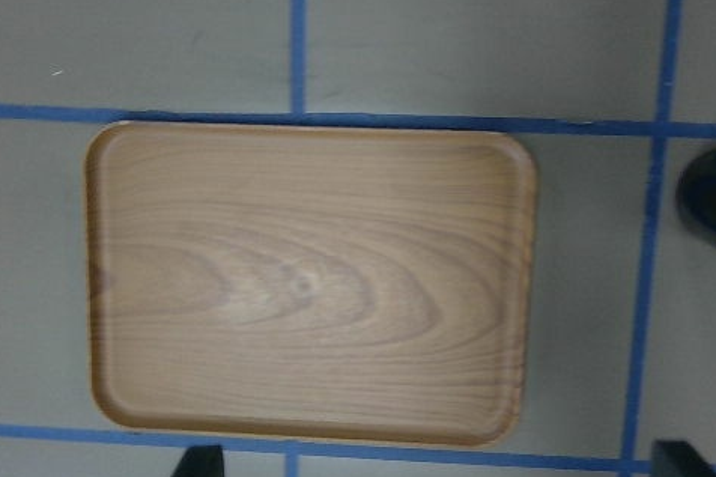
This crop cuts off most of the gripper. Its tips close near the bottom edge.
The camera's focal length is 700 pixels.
tool tip to the tray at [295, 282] - 336 mm
